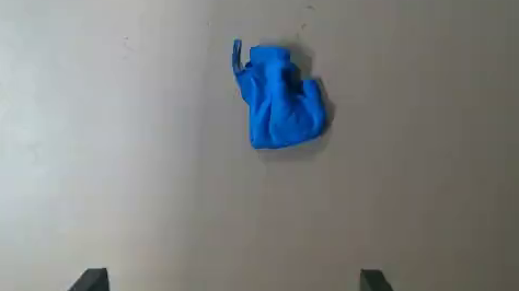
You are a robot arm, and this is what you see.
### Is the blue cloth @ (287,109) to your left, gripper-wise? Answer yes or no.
No

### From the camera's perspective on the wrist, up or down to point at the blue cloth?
Up

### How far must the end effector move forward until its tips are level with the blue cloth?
About 420 millimetres

